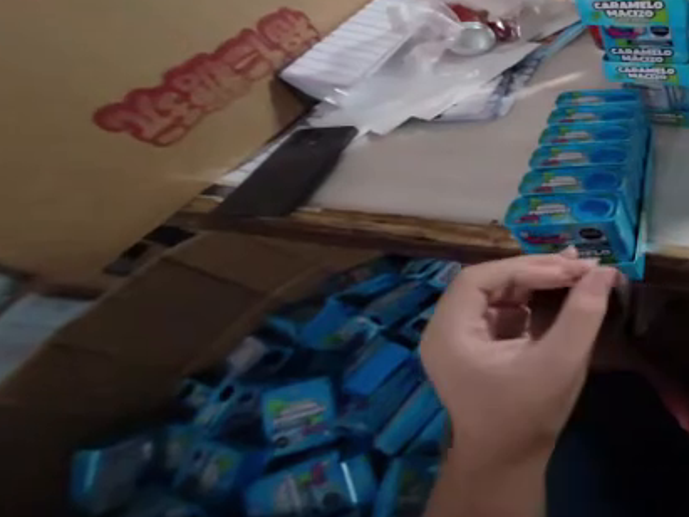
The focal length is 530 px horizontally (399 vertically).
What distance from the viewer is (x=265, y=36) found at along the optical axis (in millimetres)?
733

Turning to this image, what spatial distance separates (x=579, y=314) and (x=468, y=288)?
0.05 m

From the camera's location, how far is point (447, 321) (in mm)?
280

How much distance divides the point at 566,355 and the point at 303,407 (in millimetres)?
699

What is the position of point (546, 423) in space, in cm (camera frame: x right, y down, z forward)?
(8.4, 10.4, 27.7)

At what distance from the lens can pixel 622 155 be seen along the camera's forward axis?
38.3cm

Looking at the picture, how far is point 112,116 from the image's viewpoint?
0.69 metres

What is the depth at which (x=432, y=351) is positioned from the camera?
11.23 inches

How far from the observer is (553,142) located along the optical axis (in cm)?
43.6

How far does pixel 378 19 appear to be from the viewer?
76.3 cm

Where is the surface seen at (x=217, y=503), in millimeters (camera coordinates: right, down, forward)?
(-104, 351, 913)

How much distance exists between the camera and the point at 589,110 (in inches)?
17.32

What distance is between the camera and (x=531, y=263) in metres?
0.27

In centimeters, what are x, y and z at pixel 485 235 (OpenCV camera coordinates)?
(10.7, -1.6, 53.2)
